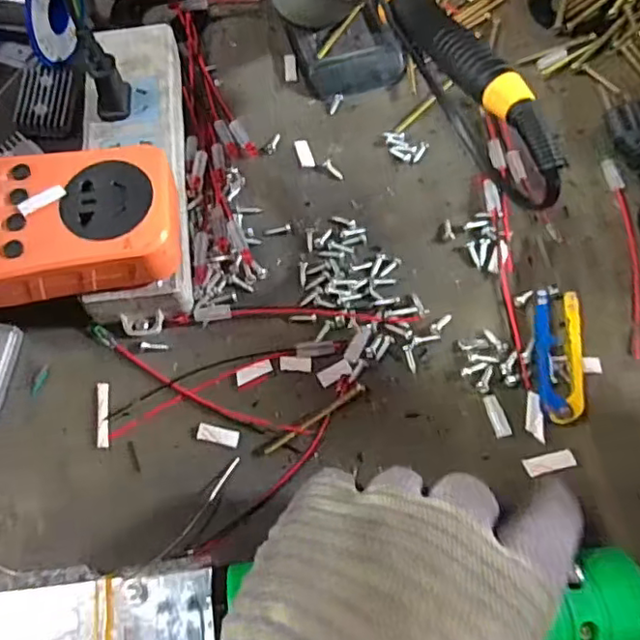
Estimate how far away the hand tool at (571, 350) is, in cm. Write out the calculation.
Opposite edges: (561, 295), (568, 425)
Actual size parallel to the image plane ≈ 6.3 cm
Size in the image = sqrt((568 - 561)^2 + (425 - 295)^2) = 130 px
Focal length ≈ 600 px
Distance from the camera = focal length * actual size / size in the image = 600 * 6.3 / 130 = 29.1 cm
